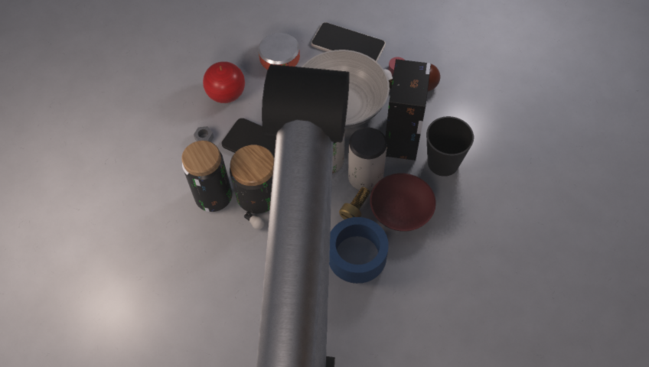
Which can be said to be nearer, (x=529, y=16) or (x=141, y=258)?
(x=141, y=258)

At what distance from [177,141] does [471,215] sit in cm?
58.2

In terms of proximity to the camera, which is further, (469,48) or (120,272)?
(469,48)

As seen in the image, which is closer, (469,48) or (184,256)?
(184,256)

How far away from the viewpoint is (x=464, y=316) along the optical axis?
1151 mm

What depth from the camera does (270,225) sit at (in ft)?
1.89

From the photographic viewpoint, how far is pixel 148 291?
1.18m

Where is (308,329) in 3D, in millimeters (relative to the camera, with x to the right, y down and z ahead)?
(-13, 120, 560)

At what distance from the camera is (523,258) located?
3.942 feet

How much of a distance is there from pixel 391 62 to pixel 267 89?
0.87 m

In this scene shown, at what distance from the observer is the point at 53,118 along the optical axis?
1371 millimetres

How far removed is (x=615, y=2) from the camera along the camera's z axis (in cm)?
150.4

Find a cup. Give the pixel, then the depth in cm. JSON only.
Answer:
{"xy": [448, 141], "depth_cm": 129.3}

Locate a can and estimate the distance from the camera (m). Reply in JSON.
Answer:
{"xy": [366, 157], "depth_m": 1.171}

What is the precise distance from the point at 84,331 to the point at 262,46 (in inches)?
25.76

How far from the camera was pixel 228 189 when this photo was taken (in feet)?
4.04

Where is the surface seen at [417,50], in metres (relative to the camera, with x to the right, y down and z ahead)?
(0.196, -0.282, 1.446)

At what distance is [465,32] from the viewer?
1468mm

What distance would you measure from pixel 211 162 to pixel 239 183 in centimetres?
6.3
